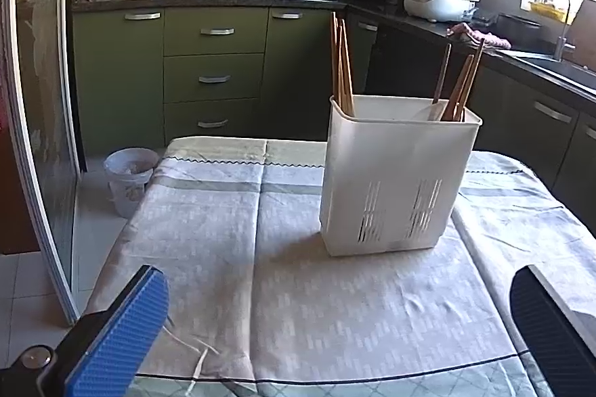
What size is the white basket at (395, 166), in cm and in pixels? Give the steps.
Physical size ≈ 16.1 cm
Edges: (391, 250), (407, 98)
Size in the image = √((407 - 391)² + (250 - 98)²) = 153 px
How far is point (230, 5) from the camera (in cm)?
166.8
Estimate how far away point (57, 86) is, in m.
1.249
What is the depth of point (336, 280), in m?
0.393
